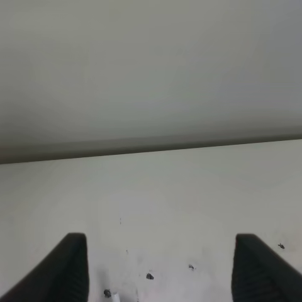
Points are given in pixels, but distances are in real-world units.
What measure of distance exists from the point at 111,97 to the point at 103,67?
0.069 meters

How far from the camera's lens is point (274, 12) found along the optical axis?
49.3 centimetres

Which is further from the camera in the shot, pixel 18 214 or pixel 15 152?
pixel 15 152

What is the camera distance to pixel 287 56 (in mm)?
582

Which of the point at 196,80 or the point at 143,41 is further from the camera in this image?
the point at 196,80

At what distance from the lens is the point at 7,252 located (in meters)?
0.499

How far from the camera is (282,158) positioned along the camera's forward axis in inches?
28.63

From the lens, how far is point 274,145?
737mm

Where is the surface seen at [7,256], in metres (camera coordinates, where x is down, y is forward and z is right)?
(0.136, 0.496, -0.184)

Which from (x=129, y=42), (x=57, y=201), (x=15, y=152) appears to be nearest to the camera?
(x=129, y=42)

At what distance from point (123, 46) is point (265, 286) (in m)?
0.426

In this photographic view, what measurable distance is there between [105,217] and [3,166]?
0.164 metres

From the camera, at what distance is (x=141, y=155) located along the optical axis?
2.073 ft

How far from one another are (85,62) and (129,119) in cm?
16.2

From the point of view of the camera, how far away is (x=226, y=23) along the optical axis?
0.489 m

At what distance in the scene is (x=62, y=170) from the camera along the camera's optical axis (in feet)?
1.880

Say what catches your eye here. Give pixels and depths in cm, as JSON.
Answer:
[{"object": "grey wall", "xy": [149, 75], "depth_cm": 54.2}]

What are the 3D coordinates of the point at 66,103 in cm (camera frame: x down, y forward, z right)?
(-6.8, 55.6, -12.3)
